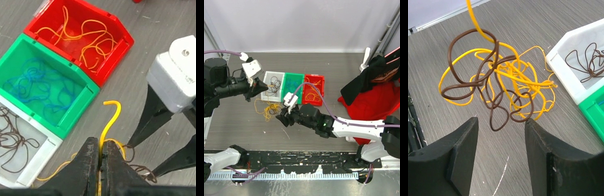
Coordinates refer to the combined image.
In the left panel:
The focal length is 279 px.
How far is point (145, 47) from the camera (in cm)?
58.4
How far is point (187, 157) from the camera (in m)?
0.27
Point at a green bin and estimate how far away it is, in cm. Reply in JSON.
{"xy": [78, 110], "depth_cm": 52.3}
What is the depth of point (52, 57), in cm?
51.6
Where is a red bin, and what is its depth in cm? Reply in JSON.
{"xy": [113, 62], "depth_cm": 54.1}
